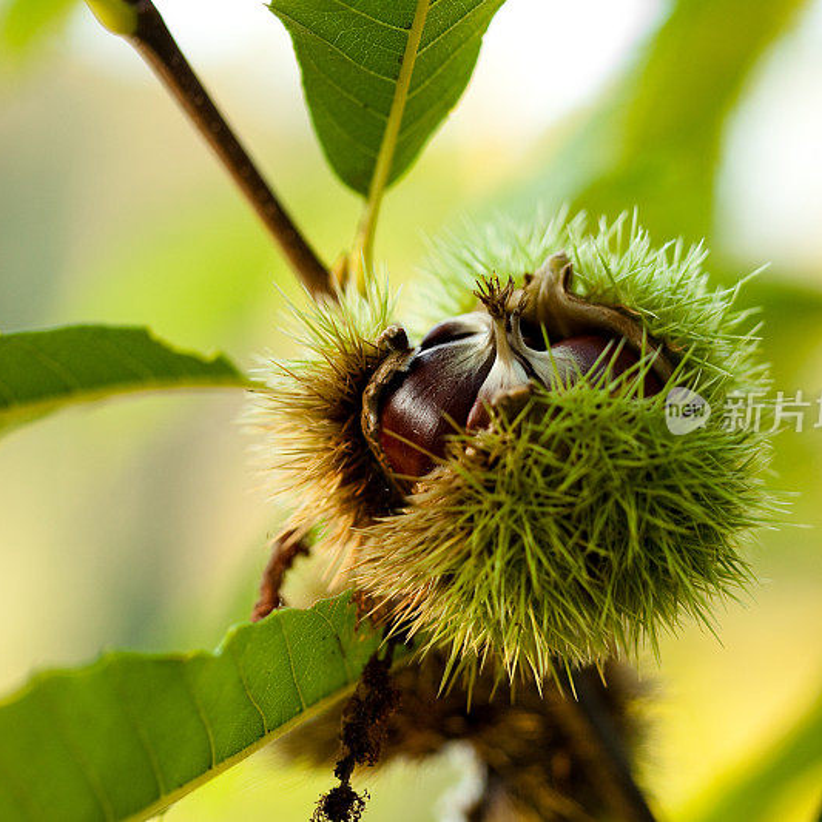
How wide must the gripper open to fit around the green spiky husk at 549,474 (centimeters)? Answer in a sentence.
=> A grasp on the green spiky husk at 549,474 requires a jaw opening of about 6.1 cm.
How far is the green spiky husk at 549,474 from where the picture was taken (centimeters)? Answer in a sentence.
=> The depth of the green spiky husk at 549,474 is 17.7 cm.
